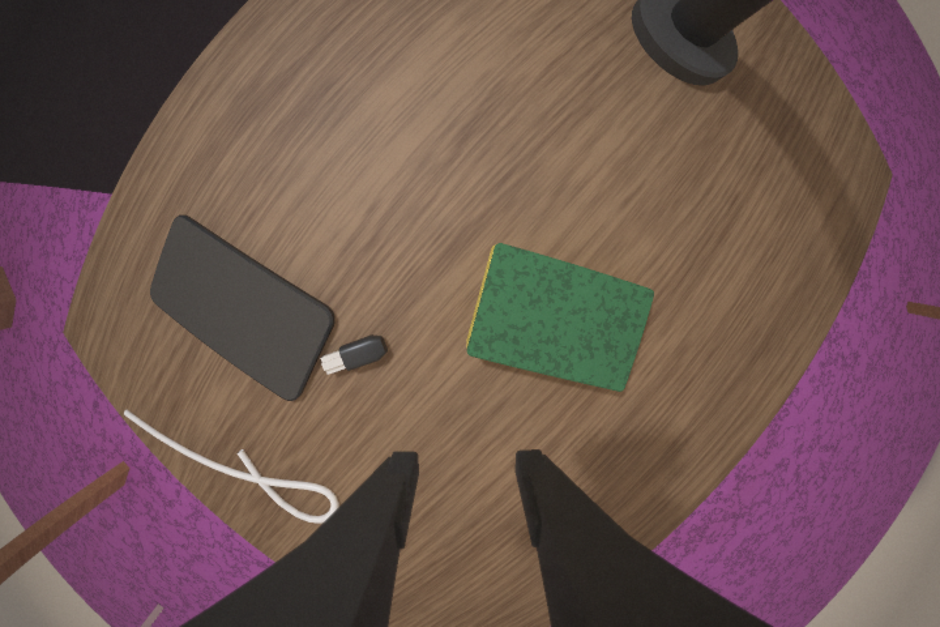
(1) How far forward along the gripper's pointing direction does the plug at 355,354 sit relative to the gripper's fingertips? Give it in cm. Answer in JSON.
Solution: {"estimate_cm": 12.6}
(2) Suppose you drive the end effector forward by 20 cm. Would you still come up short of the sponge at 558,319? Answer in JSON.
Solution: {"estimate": false}
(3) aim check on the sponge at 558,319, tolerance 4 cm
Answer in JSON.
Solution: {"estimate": false}
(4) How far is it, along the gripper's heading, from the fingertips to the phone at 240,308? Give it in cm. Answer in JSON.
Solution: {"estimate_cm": 13.1}
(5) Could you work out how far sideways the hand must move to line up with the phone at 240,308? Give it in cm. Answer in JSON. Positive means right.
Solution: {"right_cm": -15.3}
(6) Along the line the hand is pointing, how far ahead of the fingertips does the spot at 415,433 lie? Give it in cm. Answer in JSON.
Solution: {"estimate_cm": 14.0}
